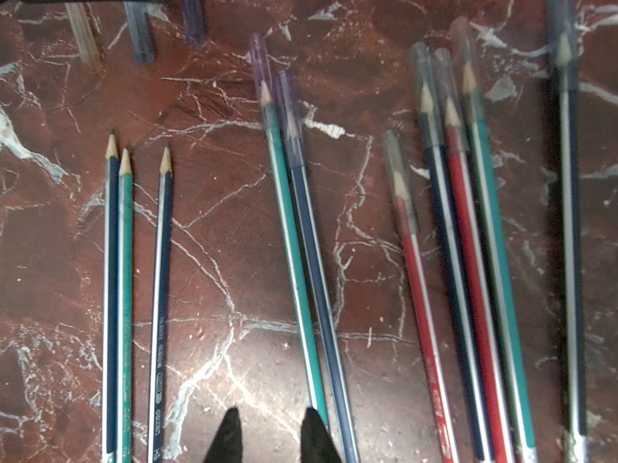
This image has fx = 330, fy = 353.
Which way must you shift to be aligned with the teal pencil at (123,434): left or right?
left

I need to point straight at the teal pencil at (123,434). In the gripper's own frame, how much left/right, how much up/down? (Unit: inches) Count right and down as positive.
-3.1, 3.0

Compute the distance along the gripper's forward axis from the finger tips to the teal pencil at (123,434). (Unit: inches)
2.0

